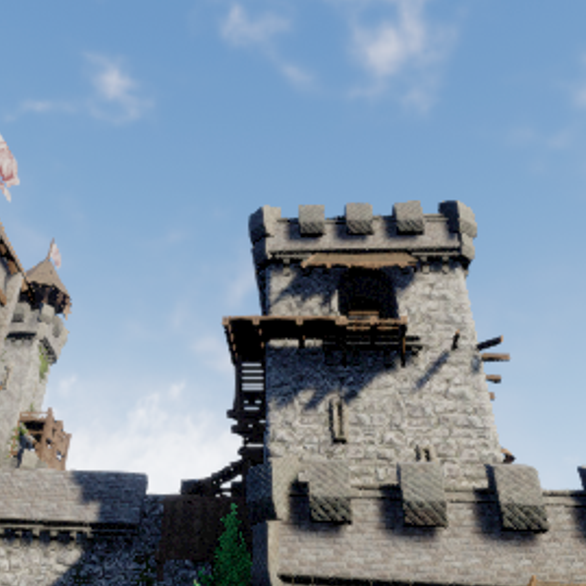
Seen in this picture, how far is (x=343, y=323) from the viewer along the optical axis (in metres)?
33.3

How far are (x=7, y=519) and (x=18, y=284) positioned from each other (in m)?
13.8

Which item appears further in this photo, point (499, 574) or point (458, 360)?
point (458, 360)

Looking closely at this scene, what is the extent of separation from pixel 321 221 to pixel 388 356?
7817mm

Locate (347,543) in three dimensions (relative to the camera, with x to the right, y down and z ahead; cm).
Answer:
(151, 773, 2527)

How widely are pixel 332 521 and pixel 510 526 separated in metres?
5.54

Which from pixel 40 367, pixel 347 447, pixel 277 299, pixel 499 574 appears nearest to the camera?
pixel 499 574

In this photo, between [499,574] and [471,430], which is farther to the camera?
[471,430]

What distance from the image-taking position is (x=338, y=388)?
3422 cm

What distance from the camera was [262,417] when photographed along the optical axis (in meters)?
35.5

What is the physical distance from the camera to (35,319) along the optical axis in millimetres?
71222

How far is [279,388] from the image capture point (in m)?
34.3

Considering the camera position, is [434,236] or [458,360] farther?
[434,236]

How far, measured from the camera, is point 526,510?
25.3m

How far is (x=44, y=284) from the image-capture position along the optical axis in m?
73.2

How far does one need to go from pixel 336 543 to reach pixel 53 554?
65.1 feet

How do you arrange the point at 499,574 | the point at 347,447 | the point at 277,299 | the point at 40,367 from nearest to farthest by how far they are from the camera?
the point at 499,574, the point at 347,447, the point at 277,299, the point at 40,367

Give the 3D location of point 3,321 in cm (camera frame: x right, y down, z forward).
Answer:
(-1337, 125, 3153)

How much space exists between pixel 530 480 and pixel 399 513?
4.33 metres

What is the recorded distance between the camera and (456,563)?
25.0 metres

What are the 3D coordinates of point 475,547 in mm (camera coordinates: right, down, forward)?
(5475, 7597, 25188)

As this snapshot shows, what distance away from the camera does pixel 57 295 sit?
77901 mm

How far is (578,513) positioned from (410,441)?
27.5 ft
